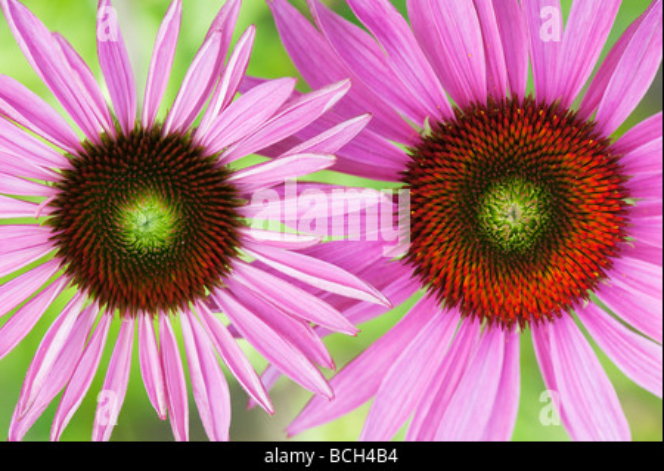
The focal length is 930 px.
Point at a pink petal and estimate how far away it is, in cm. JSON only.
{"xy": [363, 372], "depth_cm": 14.7}
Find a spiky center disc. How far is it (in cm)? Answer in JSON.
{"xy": [514, 211], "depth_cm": 13.7}
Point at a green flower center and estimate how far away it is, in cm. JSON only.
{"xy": [514, 214], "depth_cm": 13.7}
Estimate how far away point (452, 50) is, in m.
0.136
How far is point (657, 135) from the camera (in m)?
0.140
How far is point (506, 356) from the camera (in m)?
0.151
